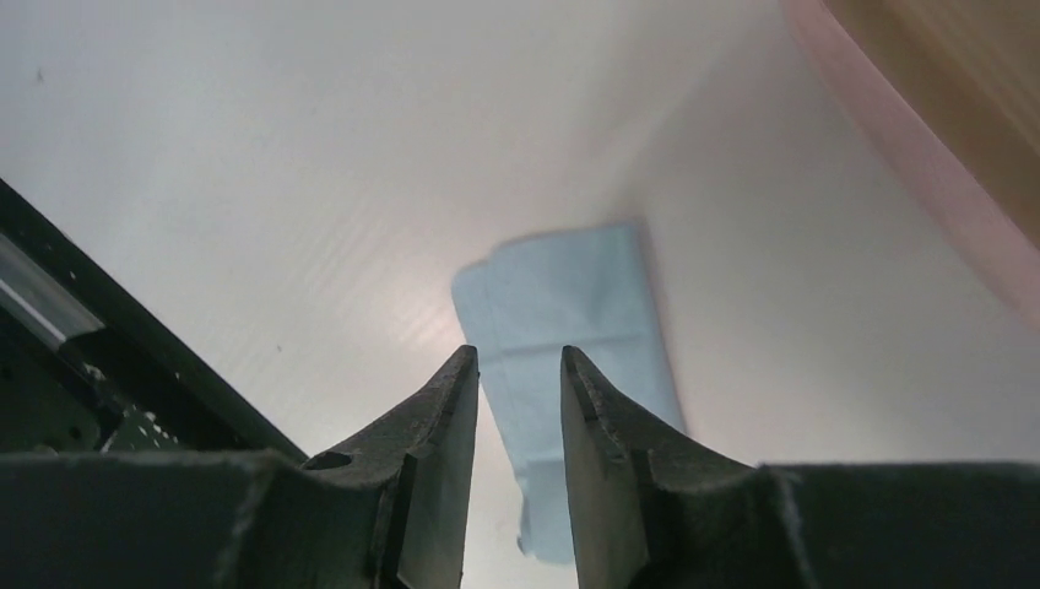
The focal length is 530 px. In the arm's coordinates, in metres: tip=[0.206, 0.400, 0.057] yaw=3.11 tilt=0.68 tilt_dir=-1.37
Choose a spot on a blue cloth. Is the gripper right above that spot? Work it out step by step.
Blue cloth: at (557, 291)
Going straight down, the gripper lands at: (543, 310)
Gap right in the picture ~ 0.006 m
Gap up in the picture ~ 0.008 m
Picture right, in the arm's axes = (cos(yaw), sin(yaw)) = (cos(3.11), sin(3.11)) = (-1.000, 0.032)
Picture up, in the arm's axes = (-sin(yaw), cos(yaw)) = (-0.032, -1.000)
Move = gap right * picture right + gap up * picture up = 0.006 * (-1.000, 0.032) + 0.008 * (-0.032, -1.000) = (-0.006, -0.008) m
Goal = tip + move = (0.206, 0.400) + (-0.006, -0.008) = (0.200, 0.392) m
Distance to move = sqrt((-0.006)**2 + (-0.008)**2) = 0.010 m
Lined up (within 0.02 m)? 0.010 < 0.02, so yes
